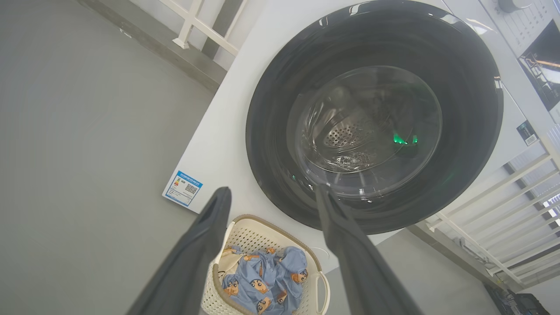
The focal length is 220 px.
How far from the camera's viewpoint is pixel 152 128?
0.764m

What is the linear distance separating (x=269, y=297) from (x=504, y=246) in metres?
1.972

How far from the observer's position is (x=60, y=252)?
0.390 metres

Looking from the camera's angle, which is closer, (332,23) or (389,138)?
(332,23)

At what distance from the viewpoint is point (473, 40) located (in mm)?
319

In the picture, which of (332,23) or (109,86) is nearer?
(332,23)

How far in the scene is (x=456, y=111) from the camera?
0.383 m

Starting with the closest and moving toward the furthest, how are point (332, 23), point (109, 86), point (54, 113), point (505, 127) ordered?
point (332, 23), point (505, 127), point (54, 113), point (109, 86)

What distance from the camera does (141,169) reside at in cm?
62.9

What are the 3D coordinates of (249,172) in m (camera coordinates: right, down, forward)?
(-0.069, 0.050, 0.510)

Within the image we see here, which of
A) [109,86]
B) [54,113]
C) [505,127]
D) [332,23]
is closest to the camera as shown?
[332,23]

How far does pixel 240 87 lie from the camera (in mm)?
406

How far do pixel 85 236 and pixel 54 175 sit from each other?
0.172 m

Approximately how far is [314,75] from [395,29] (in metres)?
0.139

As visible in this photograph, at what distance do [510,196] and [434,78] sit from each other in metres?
1.547

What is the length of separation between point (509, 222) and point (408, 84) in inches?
69.21

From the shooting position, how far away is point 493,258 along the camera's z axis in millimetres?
1538

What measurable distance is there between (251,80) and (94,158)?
1.622ft

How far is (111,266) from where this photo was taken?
1.400 ft

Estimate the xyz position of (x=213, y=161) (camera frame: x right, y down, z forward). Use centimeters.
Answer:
(-15.0, 2.4, 50.3)

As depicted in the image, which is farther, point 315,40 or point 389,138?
point 389,138

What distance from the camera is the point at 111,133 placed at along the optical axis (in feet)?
2.128

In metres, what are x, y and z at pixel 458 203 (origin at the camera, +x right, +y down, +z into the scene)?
(1.130, 0.330, 1.327)
